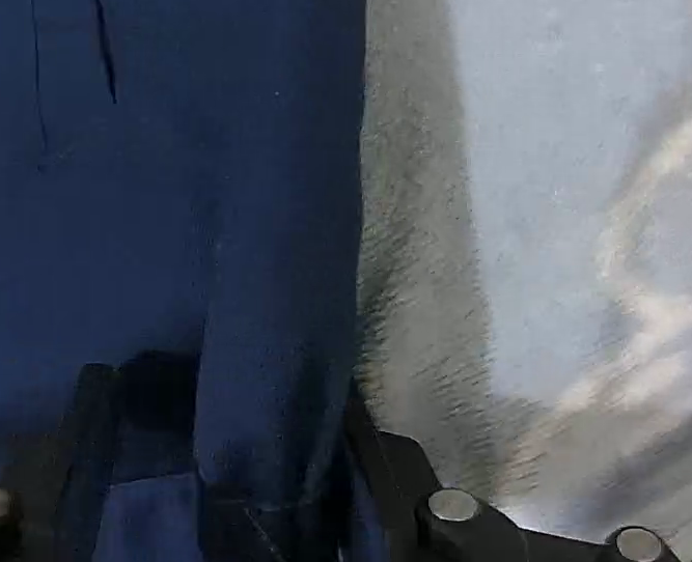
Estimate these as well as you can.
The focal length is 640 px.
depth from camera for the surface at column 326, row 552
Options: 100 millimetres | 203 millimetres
100 millimetres
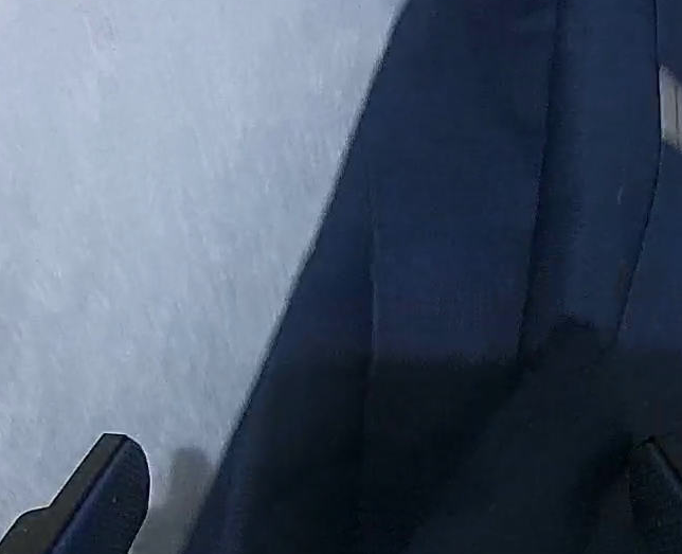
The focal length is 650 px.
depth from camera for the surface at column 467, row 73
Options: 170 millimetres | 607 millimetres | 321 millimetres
170 millimetres
